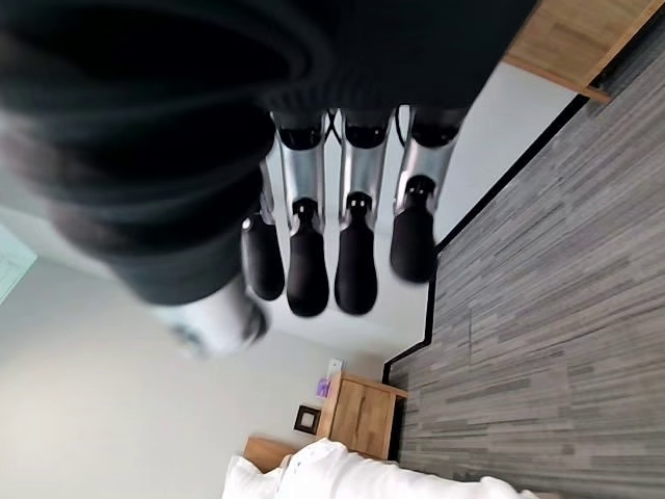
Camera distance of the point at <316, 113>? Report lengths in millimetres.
96 millimetres.
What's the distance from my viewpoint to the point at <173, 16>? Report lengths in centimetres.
4.7 centimetres.
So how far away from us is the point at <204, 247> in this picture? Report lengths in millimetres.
108 millimetres.
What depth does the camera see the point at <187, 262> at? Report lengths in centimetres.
11.1 centimetres.
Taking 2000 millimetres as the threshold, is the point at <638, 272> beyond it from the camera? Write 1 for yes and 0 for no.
0
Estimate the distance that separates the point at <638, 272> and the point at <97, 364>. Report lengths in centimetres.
222.7 centimetres.
